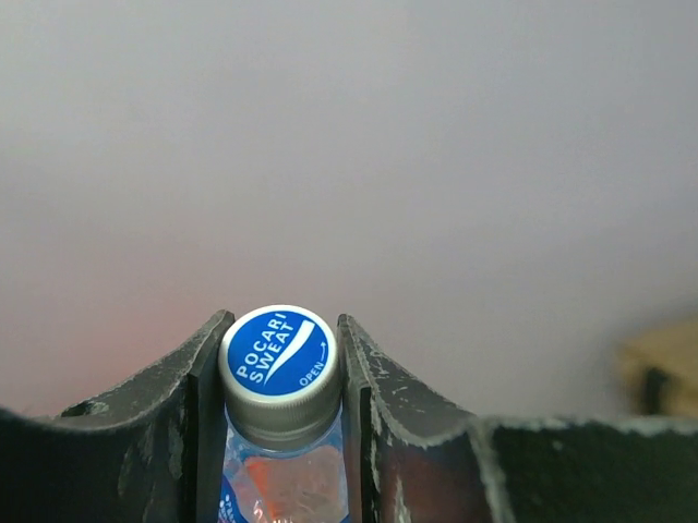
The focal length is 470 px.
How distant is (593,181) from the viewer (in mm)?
680

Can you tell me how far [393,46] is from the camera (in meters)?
0.573

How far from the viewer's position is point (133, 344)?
2.110ft

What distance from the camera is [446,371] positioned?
0.746m

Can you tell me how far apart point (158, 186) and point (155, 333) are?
21.1cm

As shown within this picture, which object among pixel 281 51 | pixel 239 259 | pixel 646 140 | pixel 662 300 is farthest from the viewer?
pixel 662 300

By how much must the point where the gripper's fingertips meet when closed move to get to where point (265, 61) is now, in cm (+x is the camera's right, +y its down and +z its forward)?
(-8.1, -25.6, 40.3)

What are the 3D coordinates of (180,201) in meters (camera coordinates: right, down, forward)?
(-0.217, -0.078, 0.588)

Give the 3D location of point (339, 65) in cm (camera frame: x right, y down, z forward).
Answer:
(-1.2, -23.6, 56.9)

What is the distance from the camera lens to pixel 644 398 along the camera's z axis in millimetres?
708

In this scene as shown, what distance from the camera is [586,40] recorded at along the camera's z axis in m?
0.613

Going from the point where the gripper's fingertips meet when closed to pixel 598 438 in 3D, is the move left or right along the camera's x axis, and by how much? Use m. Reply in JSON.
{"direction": "right", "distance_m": 0.037}

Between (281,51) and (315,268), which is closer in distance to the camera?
(281,51)

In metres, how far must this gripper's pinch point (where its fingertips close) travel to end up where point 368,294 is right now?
0.535

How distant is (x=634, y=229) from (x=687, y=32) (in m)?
0.259

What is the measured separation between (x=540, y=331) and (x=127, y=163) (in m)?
0.641

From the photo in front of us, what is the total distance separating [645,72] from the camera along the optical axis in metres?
0.639

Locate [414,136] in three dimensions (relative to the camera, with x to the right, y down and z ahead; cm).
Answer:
(8.3, -16.1, 61.5)

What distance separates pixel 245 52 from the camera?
0.544 meters

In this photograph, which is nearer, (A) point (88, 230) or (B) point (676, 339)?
(A) point (88, 230)

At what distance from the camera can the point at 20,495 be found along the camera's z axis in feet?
0.094

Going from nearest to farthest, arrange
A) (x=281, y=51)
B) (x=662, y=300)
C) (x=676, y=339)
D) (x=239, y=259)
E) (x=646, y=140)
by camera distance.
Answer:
(x=281, y=51) < (x=239, y=259) < (x=646, y=140) < (x=676, y=339) < (x=662, y=300)

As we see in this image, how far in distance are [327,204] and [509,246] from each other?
271mm

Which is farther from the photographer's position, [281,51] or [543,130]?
[543,130]

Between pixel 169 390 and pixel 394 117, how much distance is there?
1.867ft

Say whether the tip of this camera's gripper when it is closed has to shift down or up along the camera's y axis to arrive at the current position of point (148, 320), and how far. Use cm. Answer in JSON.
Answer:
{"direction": "down", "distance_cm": 6.5}
